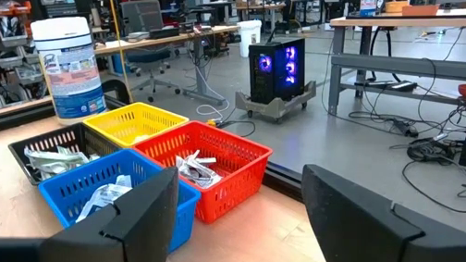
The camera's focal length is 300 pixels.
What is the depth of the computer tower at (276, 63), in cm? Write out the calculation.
Physical size ≈ 49.9 cm
Endpoints: (276, 42), (278, 96)
Apparent size = sqrt((278 - 276)^2 + (96 - 42)^2) = 54 px
Distance = focal length * physical size / apparent size = 300 * 49.9 / 54 = 277.2 cm
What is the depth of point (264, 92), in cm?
280.3
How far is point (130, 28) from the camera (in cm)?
413.7
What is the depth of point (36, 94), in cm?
233.0
